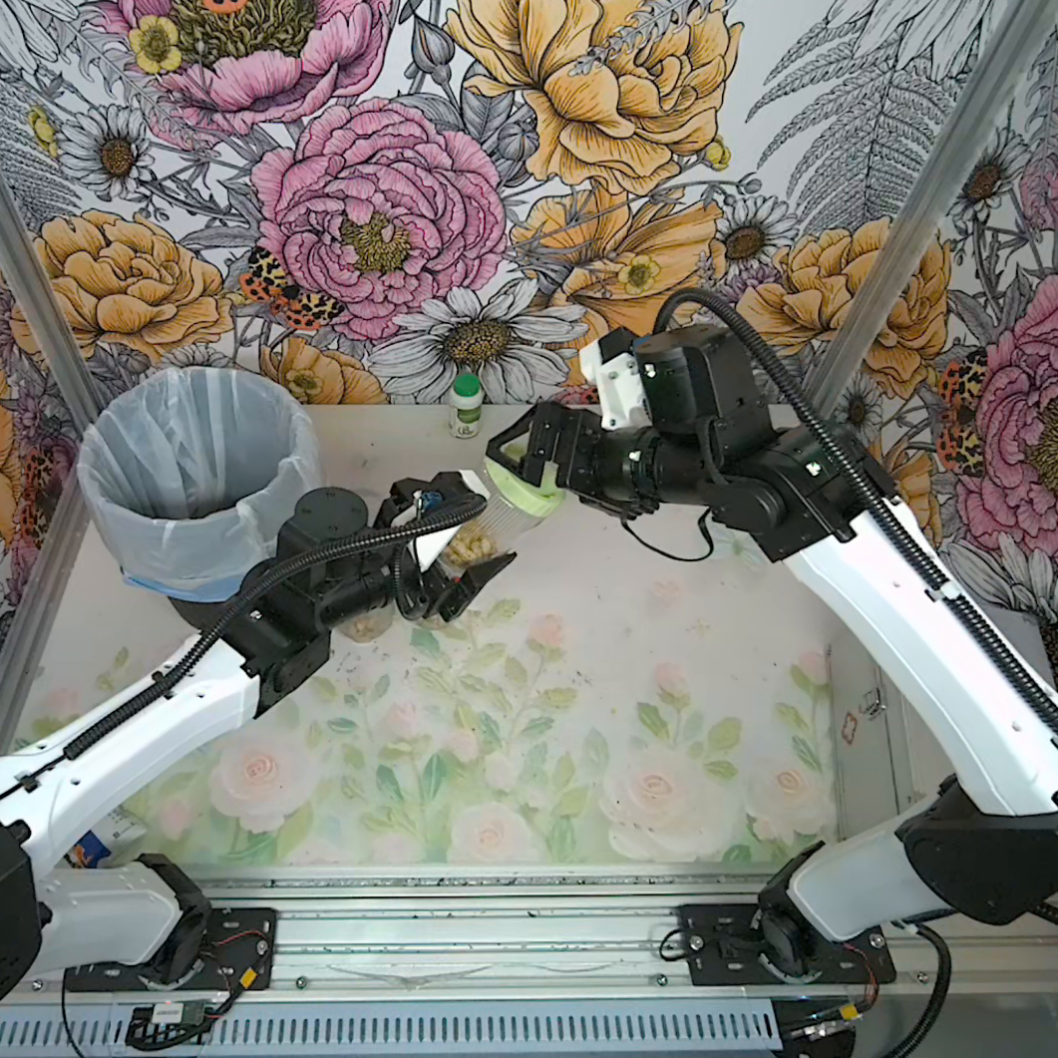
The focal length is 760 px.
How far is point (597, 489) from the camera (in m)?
0.598
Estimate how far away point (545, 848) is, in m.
0.820
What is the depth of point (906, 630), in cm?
43.2
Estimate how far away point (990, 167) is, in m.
0.894
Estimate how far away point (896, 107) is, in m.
0.905
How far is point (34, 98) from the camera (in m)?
0.892
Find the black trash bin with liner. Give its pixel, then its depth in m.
(176, 458), 0.933 m
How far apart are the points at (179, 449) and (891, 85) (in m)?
0.957
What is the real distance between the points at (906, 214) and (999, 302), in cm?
19.0
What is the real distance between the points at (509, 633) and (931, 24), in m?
0.850
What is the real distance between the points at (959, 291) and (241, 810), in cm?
106.6
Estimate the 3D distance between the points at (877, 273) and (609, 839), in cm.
84.3
